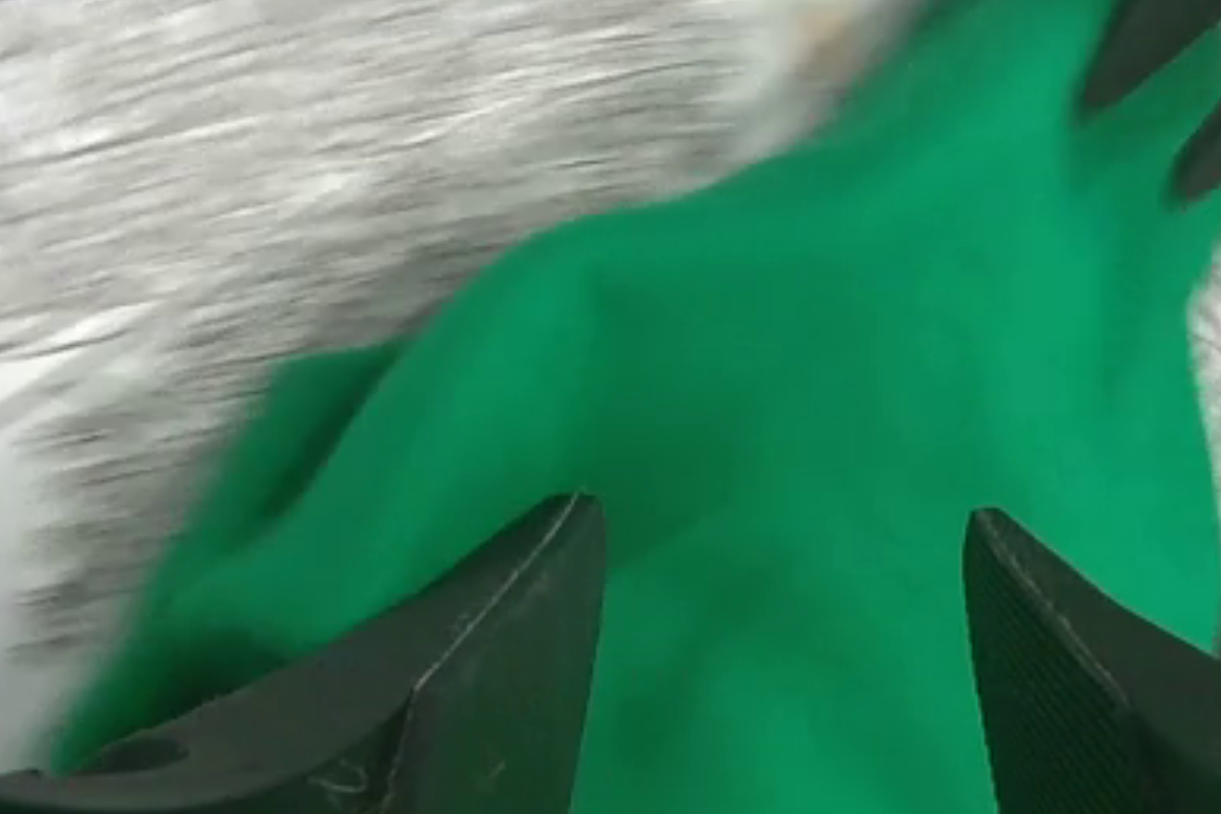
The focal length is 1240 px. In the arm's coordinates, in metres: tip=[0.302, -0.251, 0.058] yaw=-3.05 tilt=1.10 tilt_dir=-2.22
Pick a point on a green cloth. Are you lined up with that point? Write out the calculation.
Green cloth: at (916, 320)
Spot straight below the gripper: (651, 500)
Offset right in the image ≈ 0.043 m
Offset up in the image ≈ 0.020 m
Image right, in the arm's axes = (cos(yaw), sin(yaw)) = (cos(-3.05), sin(-3.05)) = (-0.996, -0.091)
Image up, in the arm's axes = (-sin(yaw), cos(yaw)) = (0.091, -0.996)
Move = offset right * image right + offset up * image up = 0.043 * (-0.996, -0.091) + 0.020 * (0.091, -0.996) = (-0.041, -0.024) m
Target = tip + move = (0.302, -0.251) + (-0.041, -0.024) = (0.261, -0.275) m
Distance to move = sqrt((-0.041)^2 + (-0.024)^2) = 0.048 m
Lined up (within 0.02 m)? 0.048 >= 0.02, so no
